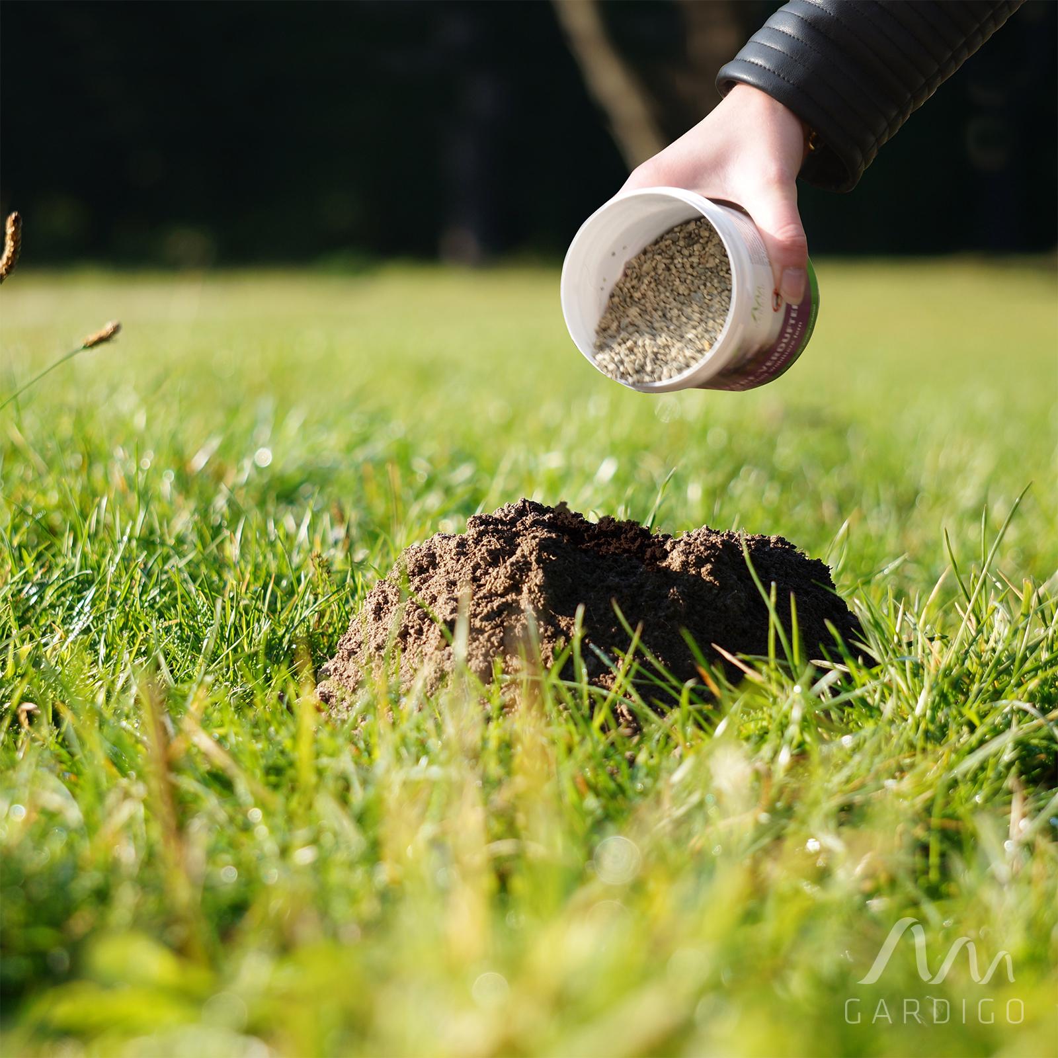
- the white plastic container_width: 9.8 centimeters
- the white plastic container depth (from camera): 70.3 centimeters
